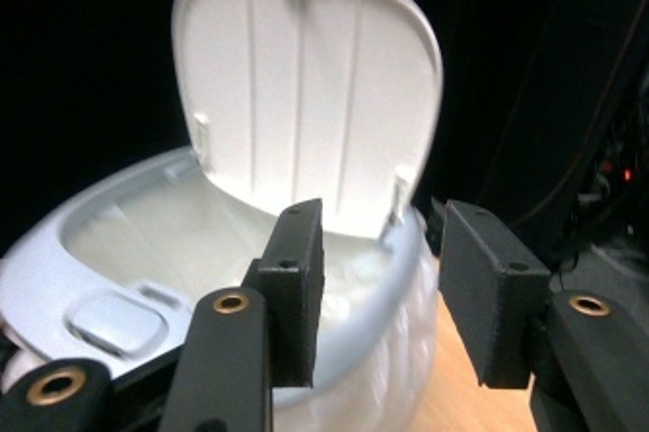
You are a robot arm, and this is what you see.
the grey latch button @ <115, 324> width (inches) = 0.9
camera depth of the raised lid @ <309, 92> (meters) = 0.248
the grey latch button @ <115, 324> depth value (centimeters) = 16.5
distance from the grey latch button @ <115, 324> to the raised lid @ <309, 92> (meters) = 0.158
